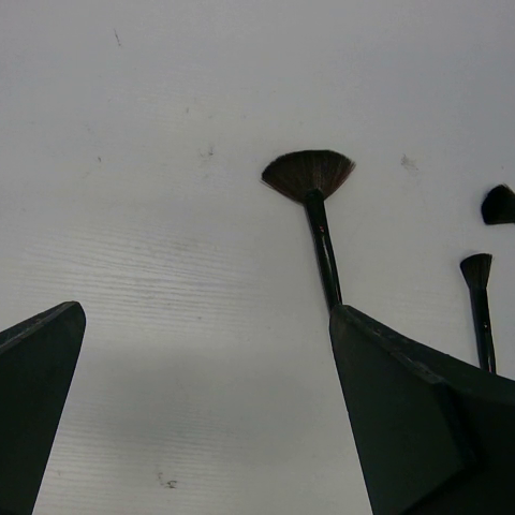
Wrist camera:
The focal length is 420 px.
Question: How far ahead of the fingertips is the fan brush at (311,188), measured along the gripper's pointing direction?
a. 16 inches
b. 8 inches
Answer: b

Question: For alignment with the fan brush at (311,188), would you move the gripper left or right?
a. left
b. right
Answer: b

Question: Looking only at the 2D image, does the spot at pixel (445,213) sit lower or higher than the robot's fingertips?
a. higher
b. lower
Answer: a

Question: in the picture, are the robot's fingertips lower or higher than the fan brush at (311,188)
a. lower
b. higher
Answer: a

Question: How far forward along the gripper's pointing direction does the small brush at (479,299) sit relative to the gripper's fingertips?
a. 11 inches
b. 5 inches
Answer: b

